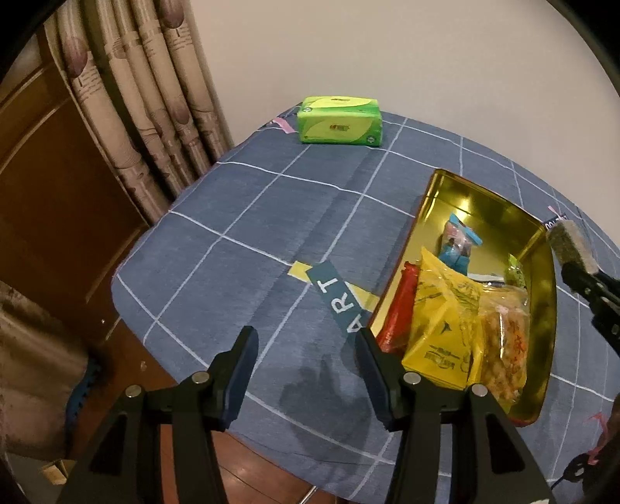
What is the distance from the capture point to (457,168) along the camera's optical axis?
1.008 feet

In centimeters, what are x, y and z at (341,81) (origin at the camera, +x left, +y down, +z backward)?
(-8.2, -42.4, -41.6)

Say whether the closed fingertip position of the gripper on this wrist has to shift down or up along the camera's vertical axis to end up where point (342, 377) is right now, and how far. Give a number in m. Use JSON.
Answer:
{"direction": "down", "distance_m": 0.054}

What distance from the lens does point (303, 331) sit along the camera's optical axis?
200mm

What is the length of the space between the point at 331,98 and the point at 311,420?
0.448 m

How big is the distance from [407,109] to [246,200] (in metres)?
0.401

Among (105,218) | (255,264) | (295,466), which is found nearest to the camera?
(295,466)

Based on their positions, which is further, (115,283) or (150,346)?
(115,283)

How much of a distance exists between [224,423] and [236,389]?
0.65 inches

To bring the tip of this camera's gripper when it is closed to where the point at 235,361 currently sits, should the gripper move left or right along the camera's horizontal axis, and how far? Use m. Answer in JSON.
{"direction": "left", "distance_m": 0.027}

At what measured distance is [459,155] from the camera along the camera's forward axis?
1.077 feet

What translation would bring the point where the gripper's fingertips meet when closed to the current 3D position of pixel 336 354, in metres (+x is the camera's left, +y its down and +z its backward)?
(-0.025, 0.037, -0.057)

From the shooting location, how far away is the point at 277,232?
10.35 inches

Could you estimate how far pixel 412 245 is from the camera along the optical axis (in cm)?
23.4

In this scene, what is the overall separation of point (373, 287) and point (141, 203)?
28.25 inches

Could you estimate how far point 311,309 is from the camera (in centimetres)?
21.0

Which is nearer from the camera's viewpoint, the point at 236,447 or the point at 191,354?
the point at 191,354

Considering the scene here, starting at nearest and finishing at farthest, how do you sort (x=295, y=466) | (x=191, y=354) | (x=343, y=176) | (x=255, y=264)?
(x=295, y=466) → (x=191, y=354) → (x=255, y=264) → (x=343, y=176)

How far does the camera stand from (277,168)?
1.086ft

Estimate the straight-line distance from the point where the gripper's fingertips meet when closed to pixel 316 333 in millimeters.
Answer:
71

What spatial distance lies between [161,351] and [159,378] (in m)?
0.669

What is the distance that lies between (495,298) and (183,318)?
0.985 feet

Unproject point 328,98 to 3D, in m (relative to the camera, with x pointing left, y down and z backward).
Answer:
(-0.039, -0.291, -0.334)

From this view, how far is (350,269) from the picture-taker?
0.229 meters

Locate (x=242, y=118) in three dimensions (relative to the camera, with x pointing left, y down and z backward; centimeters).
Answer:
(20.9, -49.1, -65.2)

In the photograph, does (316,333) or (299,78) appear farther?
(299,78)

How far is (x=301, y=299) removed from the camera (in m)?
0.216
